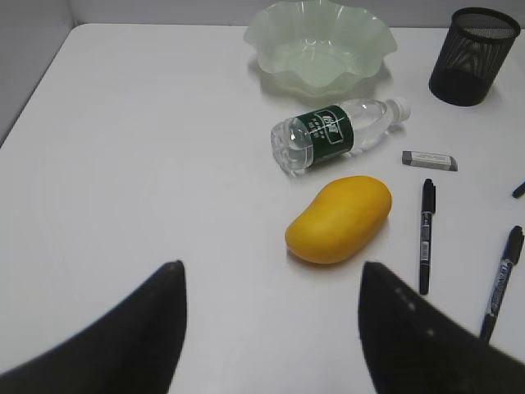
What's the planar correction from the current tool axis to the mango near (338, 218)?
6.4 cm to the right and 8.5 cm down
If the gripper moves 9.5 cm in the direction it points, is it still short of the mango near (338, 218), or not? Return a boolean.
true
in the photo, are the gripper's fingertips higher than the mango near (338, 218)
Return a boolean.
false
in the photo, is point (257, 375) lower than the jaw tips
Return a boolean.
true
